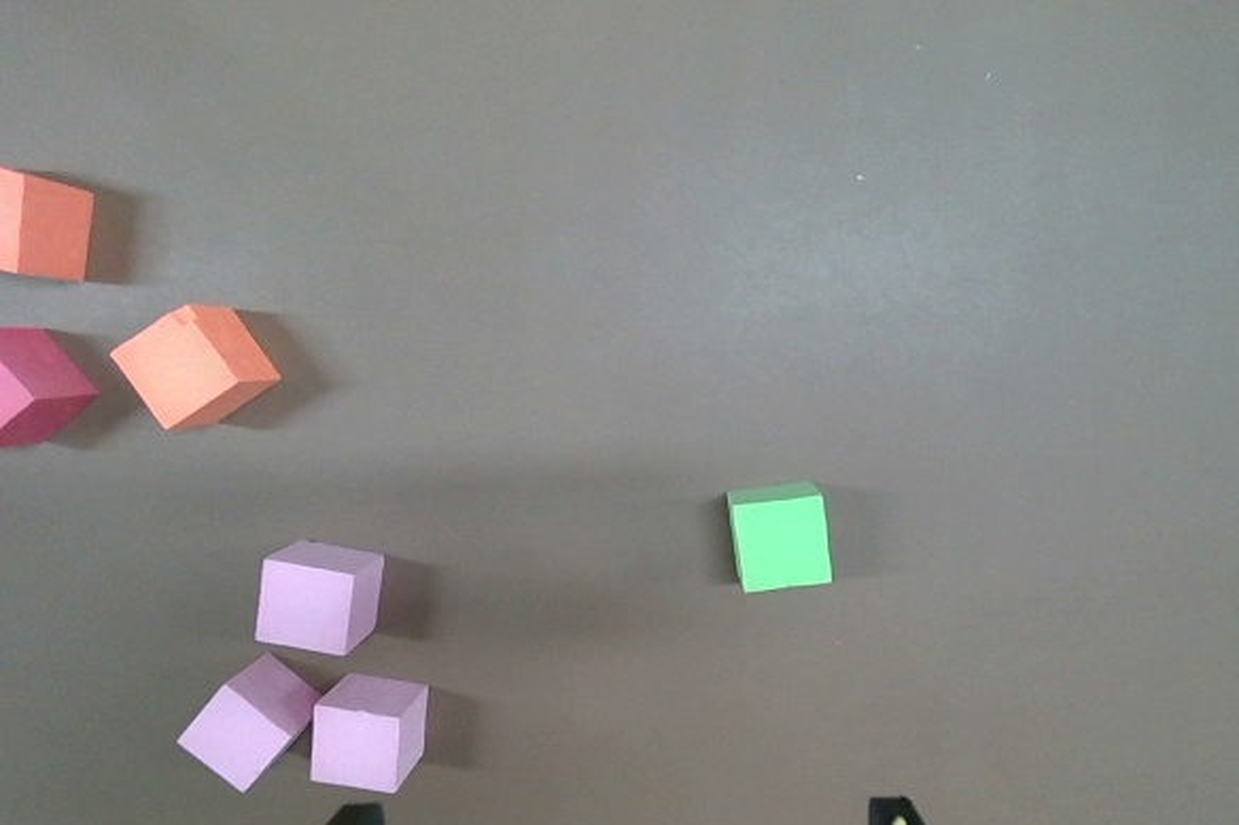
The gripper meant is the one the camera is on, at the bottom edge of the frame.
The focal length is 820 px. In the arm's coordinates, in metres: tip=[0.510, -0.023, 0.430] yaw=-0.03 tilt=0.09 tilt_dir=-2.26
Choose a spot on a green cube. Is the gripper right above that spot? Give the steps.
Green cube: pixel (779, 531)
Where the gripper would land: (695, 483)
Error right in the picture ≈ 0.056 m
Error up in the picture ≈ -0.023 m
Picture right, in the arm's axes = (cos(yaw), sin(yaw)) = (cos(-0.03), sin(-0.03)) = (1.000, -0.030)
Picture up, in the arm's axes = (-sin(yaw), cos(yaw)) = (0.030, 1.000)
Move = error right × picture right + error up × picture up = 0.056 × (1.000, -0.030) + (-0.023) × (0.030, 1.000) = (0.055, -0.025) m
New position = tip + move = (0.510, -0.023) + (0.055, -0.025) = (0.565, -0.048) m
Length of the move = √(0.055² + (-0.025)²) = 0.060 m
Lined up (within 0.02 m)? 0.060 ≥ 0.02, so no
